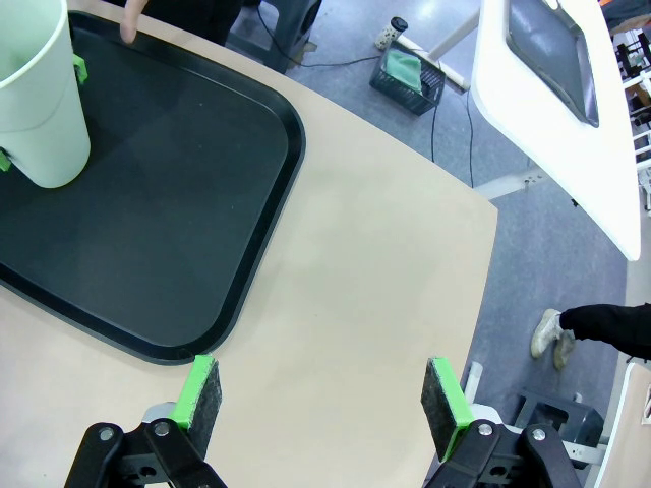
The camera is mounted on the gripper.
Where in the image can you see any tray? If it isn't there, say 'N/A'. (255, 203)
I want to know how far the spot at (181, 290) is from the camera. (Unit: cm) About 28.5 cm from the camera.
